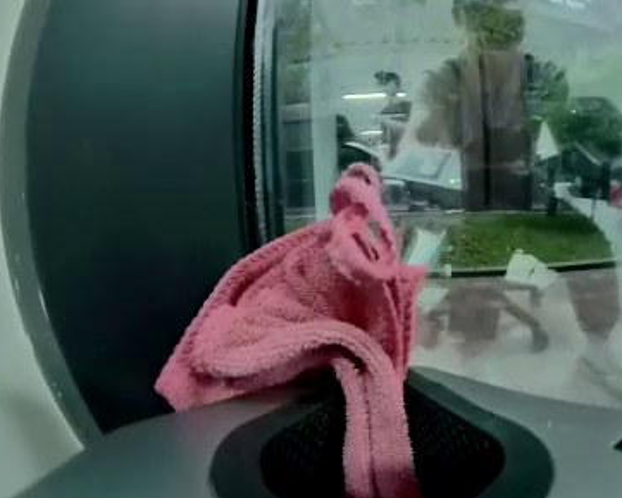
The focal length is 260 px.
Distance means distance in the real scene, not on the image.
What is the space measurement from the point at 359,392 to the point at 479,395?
0.04m

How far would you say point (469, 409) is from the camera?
57mm

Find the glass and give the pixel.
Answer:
[595, 135]

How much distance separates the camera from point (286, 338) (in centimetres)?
8.2

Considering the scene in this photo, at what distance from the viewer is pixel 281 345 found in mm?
81

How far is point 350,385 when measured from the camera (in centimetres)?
8.0

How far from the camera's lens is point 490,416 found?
5.1cm

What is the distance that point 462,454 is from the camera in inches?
2.14

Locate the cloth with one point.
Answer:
(319, 323)

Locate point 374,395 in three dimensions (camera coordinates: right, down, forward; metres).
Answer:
(0.019, 0.049, 0.078)

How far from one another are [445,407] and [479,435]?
1.3 centimetres

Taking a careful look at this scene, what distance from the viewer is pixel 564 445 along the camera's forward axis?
0.103 ft

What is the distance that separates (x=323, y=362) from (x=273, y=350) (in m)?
0.02

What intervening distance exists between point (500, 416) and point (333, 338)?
0.05m

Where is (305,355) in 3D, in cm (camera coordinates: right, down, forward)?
(-0.2, 3.4, 8.2)

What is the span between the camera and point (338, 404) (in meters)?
0.08
